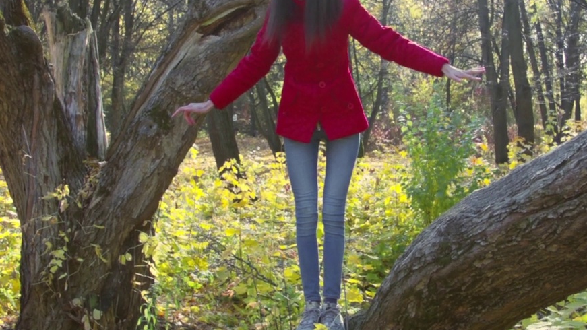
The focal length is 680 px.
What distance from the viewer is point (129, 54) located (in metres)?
17.5

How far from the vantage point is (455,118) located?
6401mm

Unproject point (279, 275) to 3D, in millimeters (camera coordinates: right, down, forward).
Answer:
(-87, 697, 4309)

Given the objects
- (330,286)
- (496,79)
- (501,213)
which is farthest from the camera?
(496,79)

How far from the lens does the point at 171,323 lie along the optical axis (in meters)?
5.22

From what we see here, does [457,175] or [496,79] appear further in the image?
[496,79]

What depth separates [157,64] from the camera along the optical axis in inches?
182

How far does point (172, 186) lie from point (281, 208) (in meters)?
2.25

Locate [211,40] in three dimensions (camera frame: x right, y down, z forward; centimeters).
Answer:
(-53, -81, 448)

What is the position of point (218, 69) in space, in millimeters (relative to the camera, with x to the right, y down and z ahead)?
(-483, -624, 4464)

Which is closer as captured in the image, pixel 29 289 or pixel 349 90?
pixel 349 90

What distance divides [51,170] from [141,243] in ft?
2.51

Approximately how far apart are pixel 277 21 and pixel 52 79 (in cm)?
211

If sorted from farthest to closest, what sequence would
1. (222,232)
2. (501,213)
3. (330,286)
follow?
(222,232) → (330,286) → (501,213)

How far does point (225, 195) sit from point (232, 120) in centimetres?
645

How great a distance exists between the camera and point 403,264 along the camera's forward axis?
2.68 meters

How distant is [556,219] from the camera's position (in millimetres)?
2183

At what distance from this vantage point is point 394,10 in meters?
24.5

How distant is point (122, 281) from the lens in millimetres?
4694

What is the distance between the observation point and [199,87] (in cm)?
445

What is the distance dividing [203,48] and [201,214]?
2520mm

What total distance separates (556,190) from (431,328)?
30.6 inches

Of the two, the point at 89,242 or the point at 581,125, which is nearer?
the point at 89,242
